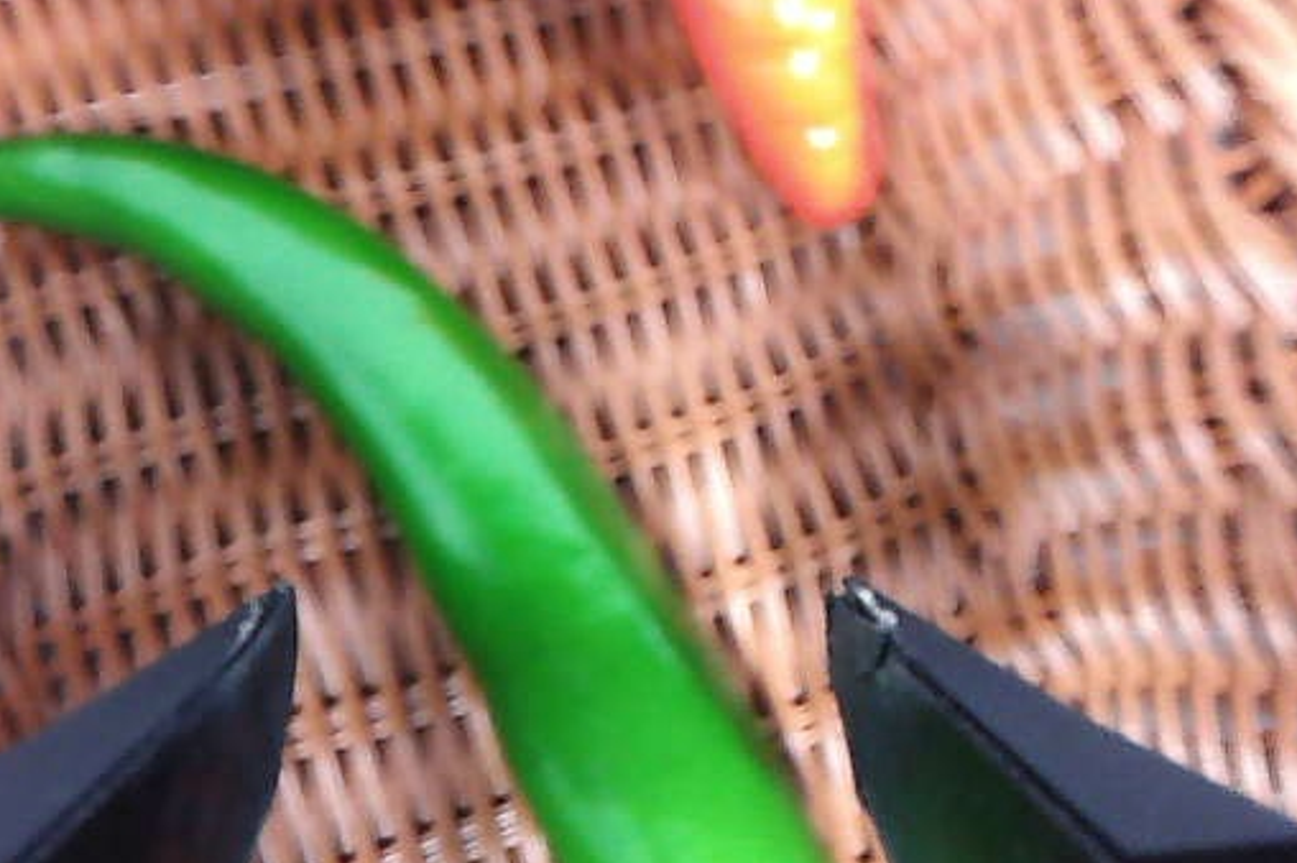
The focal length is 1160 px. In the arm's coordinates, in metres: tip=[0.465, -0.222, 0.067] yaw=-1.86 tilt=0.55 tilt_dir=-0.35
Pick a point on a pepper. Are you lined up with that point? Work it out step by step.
Pepper: pixel (476, 527)
Where the gripper would land: (573, 662)
Error right in the image ≈ -0.012 m
Error up in the image ≈ 0.015 m
Image right, in the arm's axes = (cos(yaw), sin(yaw)) = (cos(-1.86), sin(-1.86)) = (-0.285, -0.958)
Image up, in the arm's axes = (-sin(yaw), cos(yaw)) = (0.958, -0.285)
Move = error right · image right + error up · image up = -0.012 · (-0.285, -0.958) + 0.015 · (0.958, -0.285) = (0.018, 0.007) m
New position = tip + move = (0.465, -0.222) + (0.018, 0.007) = (0.483, -0.215) m
Length of the move = √(0.018² + 0.007²) = 0.019 m
Lined up (within 0.02 m)? 0.019 < 0.02, so yes
